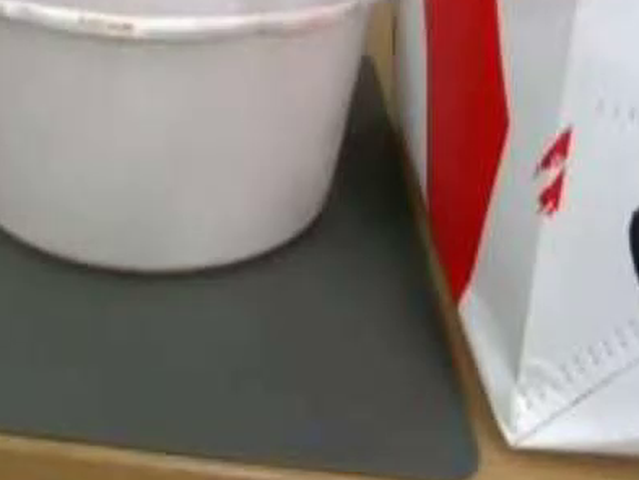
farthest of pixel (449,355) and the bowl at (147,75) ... Pixel (449,355).
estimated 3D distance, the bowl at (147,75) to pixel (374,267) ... 14.5 cm.
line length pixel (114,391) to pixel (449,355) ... 14.3 cm.
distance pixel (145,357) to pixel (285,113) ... 9.7 cm.
